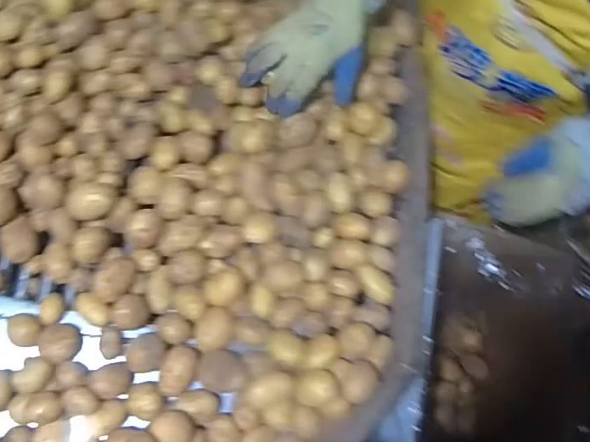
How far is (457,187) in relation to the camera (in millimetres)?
939

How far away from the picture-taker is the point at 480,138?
0.771 m

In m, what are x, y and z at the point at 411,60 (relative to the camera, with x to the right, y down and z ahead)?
(0.175, -0.248, 0.764)

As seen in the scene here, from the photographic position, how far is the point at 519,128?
73.1 centimetres

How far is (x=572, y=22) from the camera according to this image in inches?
21.20

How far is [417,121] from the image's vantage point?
716 millimetres

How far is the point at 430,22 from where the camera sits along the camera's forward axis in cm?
74.0

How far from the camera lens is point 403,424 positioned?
1.868 feet

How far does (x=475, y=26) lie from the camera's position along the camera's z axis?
0.649 m

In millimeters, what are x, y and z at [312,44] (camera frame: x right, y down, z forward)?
(19, -213, 607)

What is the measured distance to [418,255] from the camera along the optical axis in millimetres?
649

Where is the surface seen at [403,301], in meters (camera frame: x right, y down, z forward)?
(0.132, 0.098, 0.624)
